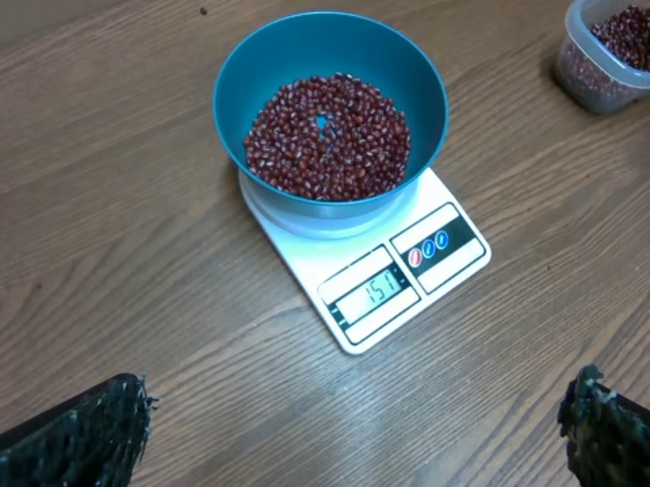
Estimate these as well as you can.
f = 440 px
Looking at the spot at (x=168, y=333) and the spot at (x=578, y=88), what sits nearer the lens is the spot at (x=168, y=333).
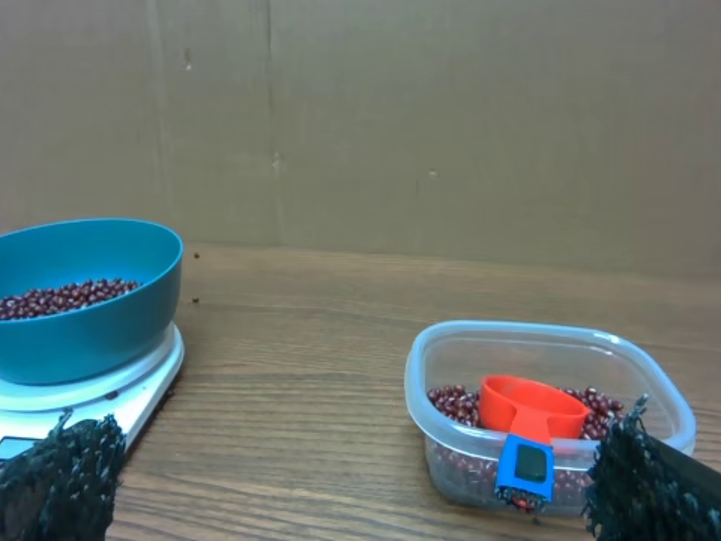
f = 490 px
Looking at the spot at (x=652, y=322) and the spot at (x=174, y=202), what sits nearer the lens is the spot at (x=652, y=322).
